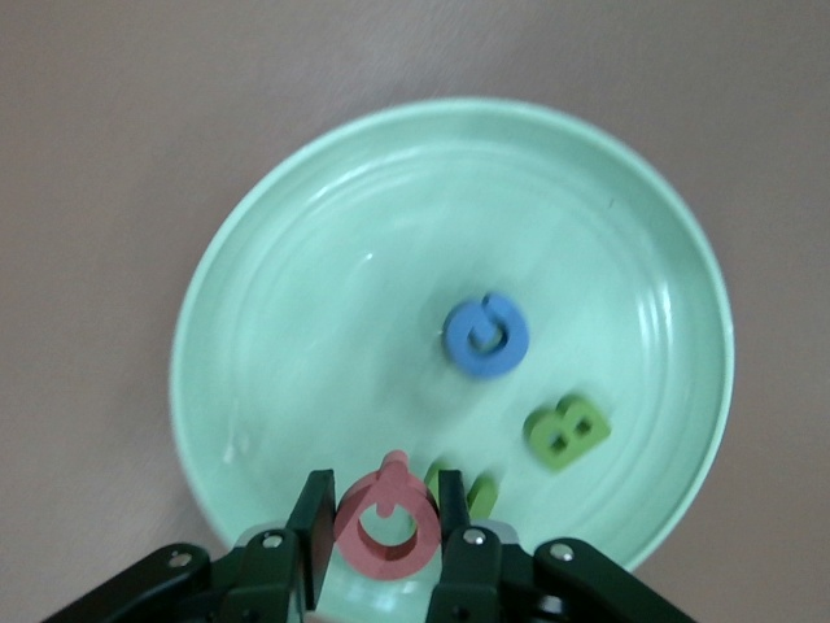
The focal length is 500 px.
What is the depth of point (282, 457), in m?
0.20
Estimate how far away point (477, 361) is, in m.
0.19
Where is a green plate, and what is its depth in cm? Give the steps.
Position in the image: (428, 207)
Endpoints: (181, 310), (731, 344)
Span in the image = sqrt((731 - 181)^2 + (344 - 310)^2) = 551 px
True span ≈ 19.0 cm
Depth = focal length * true span / span in the image = 500 * 19.0 / 551 = 17.2 cm
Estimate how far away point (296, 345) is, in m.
0.19
